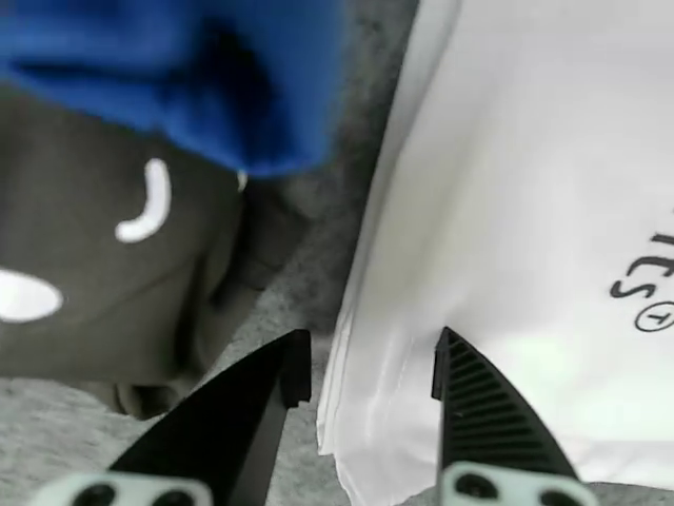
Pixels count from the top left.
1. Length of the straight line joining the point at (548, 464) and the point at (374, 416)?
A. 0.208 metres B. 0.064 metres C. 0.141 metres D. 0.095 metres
B
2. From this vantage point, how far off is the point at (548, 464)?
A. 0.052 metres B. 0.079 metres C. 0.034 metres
B
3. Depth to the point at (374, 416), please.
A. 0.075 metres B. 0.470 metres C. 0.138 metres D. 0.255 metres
C
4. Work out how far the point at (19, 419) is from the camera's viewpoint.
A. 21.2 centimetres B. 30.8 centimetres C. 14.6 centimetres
C
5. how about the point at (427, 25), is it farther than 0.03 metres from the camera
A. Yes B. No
A
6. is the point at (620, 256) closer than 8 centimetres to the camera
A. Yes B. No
B
